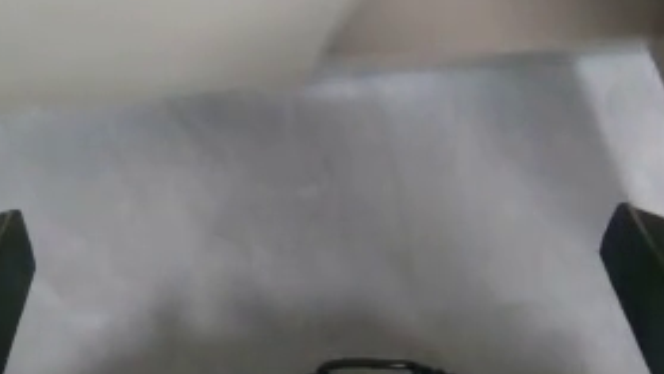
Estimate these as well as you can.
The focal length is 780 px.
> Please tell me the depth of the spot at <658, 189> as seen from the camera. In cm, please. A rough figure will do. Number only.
90
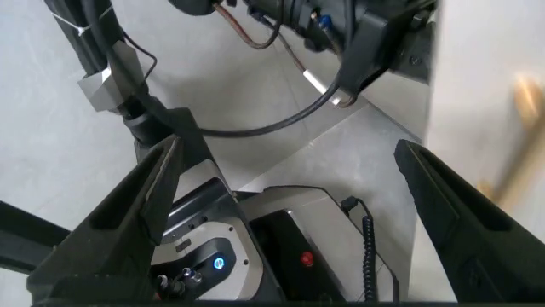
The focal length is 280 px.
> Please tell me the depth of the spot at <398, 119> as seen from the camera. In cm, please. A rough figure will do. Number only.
84
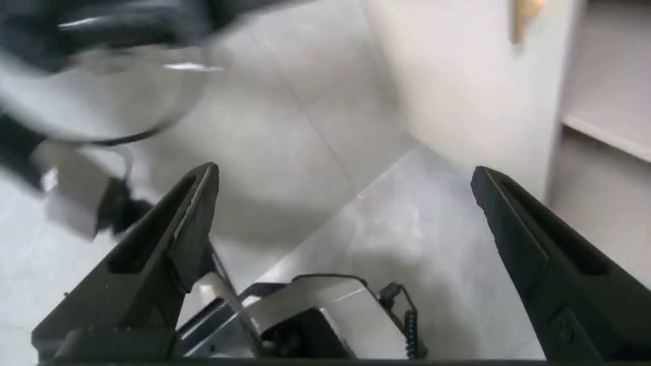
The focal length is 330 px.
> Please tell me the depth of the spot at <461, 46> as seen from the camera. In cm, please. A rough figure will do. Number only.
45
